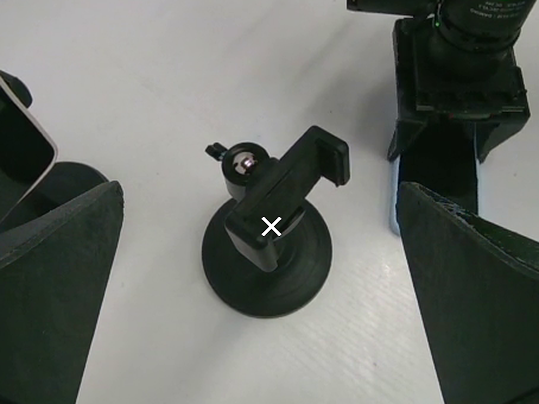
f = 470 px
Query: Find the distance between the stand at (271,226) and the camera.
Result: Approx. 22.9 cm
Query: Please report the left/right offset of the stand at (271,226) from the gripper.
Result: Right by 0.5 cm
